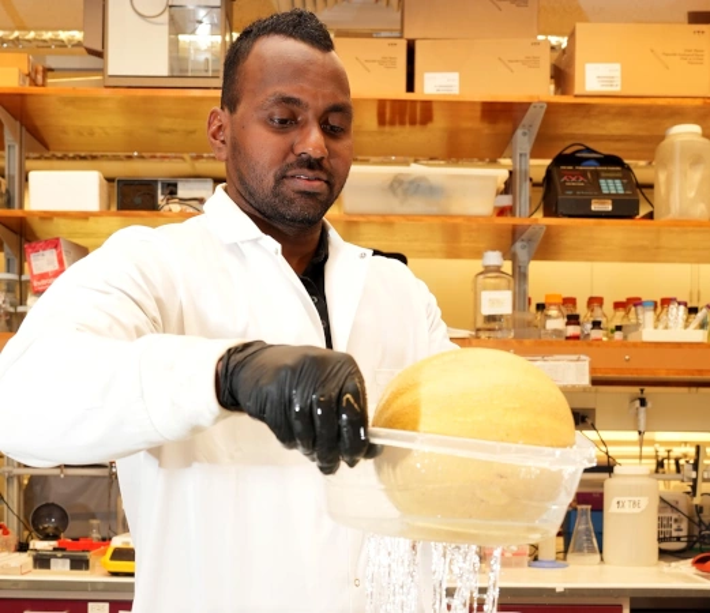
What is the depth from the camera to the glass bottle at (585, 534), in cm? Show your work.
Opposite edges: (583, 505), (583, 565)
Real span parallel to the image plane ≈ 18.8 cm
Span in pixels = 565 - 505 = 60 px
Focal length ≈ 960 px
Distance from the camera = focal length * real span / span in pixels = 960 * 18.8 / 60 = 300.8 cm
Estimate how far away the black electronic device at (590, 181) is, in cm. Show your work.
Opposite edges: (543, 185), (638, 185)
Real span parallel to the image plane ≈ 30.8 cm
Span in pixels = 638 - 543 = 95 px
Distance from the camera = focal length * real span / span in pixels = 960 * 30.8 / 95 = 311.2 cm
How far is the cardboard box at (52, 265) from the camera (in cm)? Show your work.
Opposite edges: (24, 252), (88, 252)
Real span parallel to the image plane ≈ 20.2 cm
Span in pixels = 88 - 24 = 64 px
Distance from the camera = focal length * real span / span in pixels = 960 * 20.2 / 64 = 303.0 cm
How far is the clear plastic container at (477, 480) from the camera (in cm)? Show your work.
Opposite edges: (325, 483), (576, 490)
Real span parallel to the image plane ≈ 19.5 cm
Span in pixels = sqrt((576 - 325)^2 + (490 - 483)^2) = 251 px
Distance from the camera = focal length * real span / span in pixels = 960 * 19.5 / 251 = 74.6 cm
